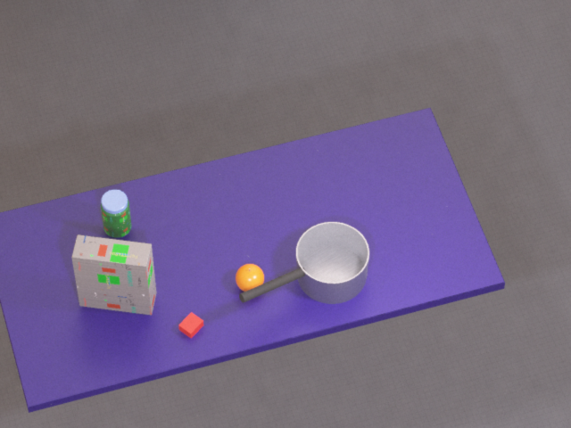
Looking at this photo, is the jar seen at 115,213 farther from the camera than the surface at 237,406?
A. No
B. Yes
A.
Depth comparison between the box seen at 114,275 and the surface at 43,55: which is farther?
A. the surface at 43,55
B. the box seen at 114,275
A.
For this image, determine the depth of the block seen at 191,325.
A. 231cm
B. 465cm
C. 115cm
B.
Which has the lower depth value, the surface at 369,63 or the pot seen at 325,265?
A. the pot seen at 325,265
B. the surface at 369,63
A.
Q: distance between the block seen at 191,325 and the box seen at 114,275?
A. 98cm
B. 37cm
C. 60cm
D. 22cm
D.
Estimate, in the real 3D scene, the distance from the pot seen at 325,265 to the jar seen at 115,213.
A. 77cm
B. 51cm
C. 34cm
B.
Can you measure the surface at 77,260 to the surface at 369,63?
A. 89cm
B. 41cm
C. 193cm
D. 419cm
C.
